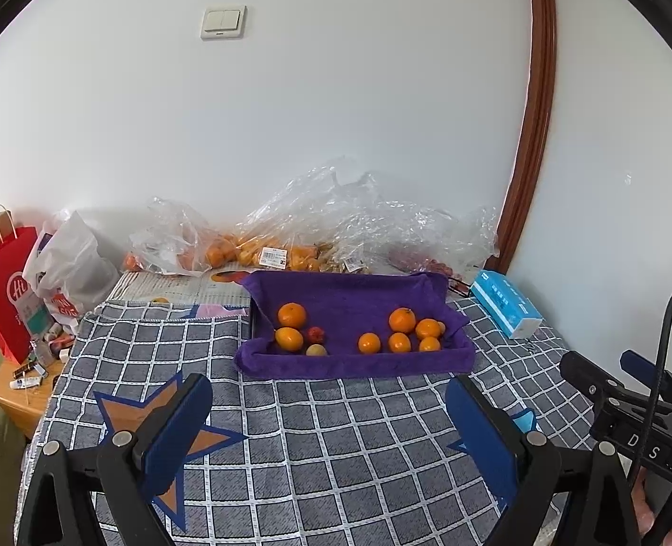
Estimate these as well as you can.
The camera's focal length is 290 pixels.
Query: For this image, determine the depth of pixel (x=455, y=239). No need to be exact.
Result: 66 centimetres.
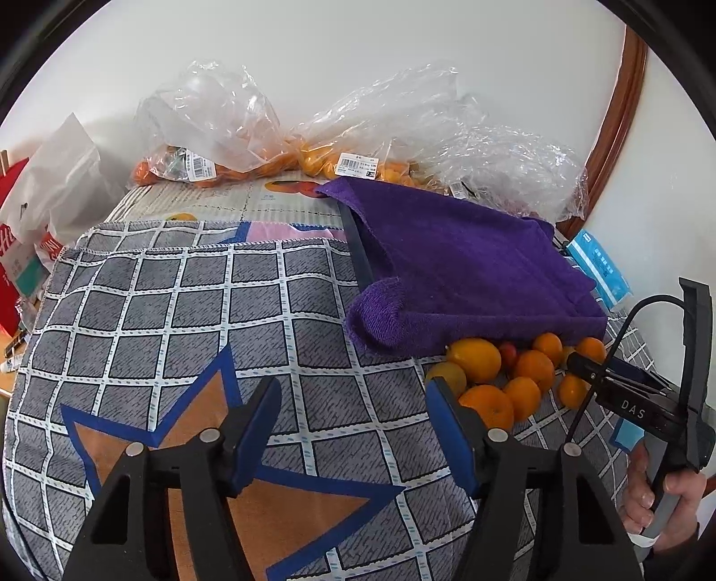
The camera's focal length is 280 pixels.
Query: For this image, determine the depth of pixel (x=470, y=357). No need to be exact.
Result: 17 centimetres.
